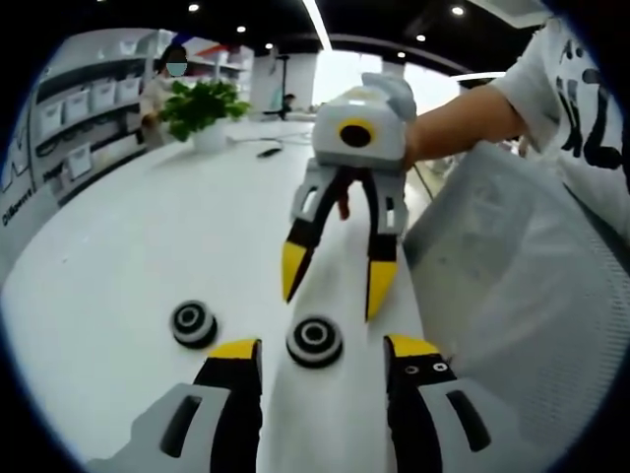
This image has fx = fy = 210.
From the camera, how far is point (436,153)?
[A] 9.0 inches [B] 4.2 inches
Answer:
A
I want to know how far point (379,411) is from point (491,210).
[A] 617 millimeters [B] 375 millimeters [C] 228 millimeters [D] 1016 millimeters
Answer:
C
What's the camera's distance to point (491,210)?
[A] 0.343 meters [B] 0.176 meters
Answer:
B
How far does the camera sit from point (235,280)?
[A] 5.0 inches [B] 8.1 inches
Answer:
B
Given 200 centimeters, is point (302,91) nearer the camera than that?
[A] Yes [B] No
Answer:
B
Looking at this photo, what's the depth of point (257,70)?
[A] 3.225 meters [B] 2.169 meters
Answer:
A
